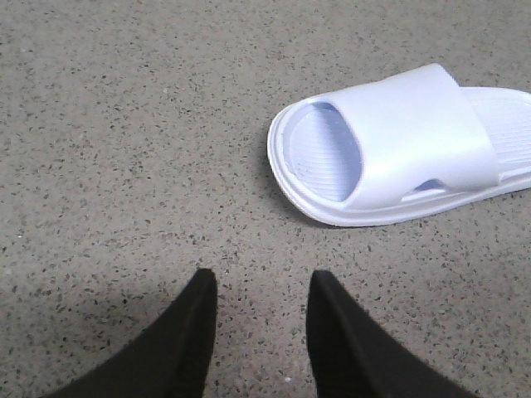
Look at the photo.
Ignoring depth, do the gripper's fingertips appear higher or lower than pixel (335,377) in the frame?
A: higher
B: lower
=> A
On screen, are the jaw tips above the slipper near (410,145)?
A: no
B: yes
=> A
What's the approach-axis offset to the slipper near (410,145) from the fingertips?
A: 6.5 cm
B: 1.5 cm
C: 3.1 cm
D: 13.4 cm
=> D
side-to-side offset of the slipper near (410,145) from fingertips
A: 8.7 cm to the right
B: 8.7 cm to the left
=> A
